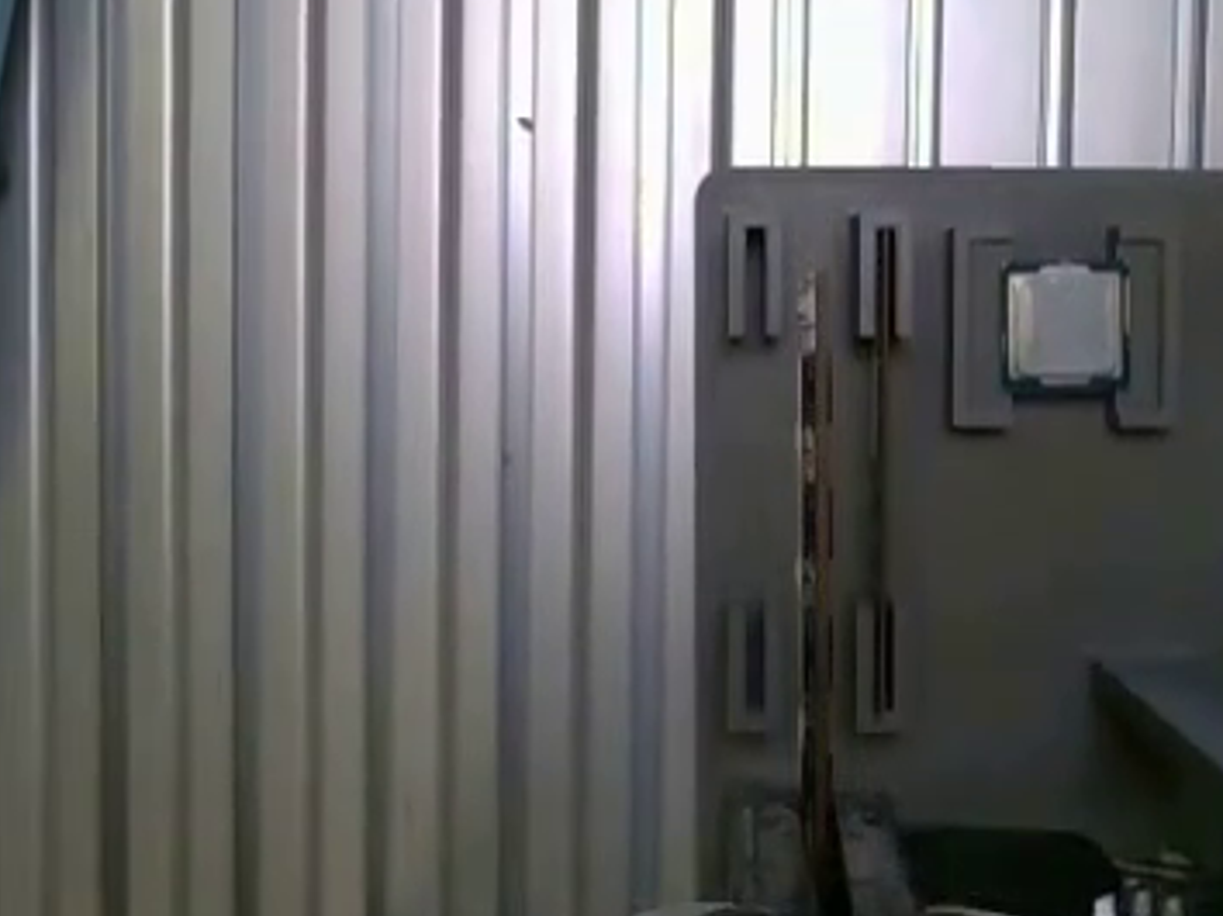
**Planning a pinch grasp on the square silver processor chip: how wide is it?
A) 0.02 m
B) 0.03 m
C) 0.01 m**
B) 0.03 m

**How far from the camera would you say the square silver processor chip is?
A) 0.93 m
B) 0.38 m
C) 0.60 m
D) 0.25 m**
B) 0.38 m

